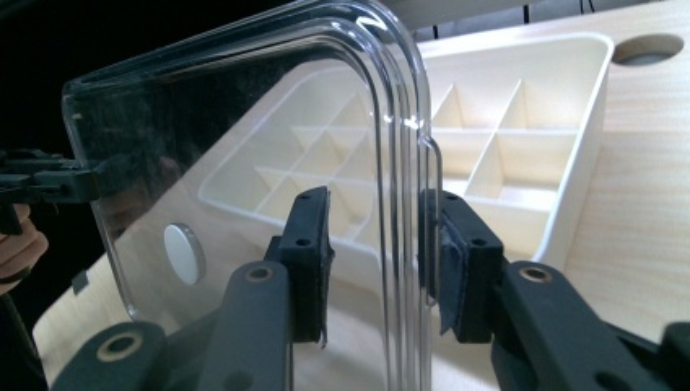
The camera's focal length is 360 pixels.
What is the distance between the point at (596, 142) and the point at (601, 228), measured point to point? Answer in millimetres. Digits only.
60

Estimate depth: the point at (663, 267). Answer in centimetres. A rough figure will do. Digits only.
19

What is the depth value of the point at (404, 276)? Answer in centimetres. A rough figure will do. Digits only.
9

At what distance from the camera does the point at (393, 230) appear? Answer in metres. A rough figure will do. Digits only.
0.09

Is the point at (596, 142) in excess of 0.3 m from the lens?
nope

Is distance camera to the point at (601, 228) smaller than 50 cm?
yep

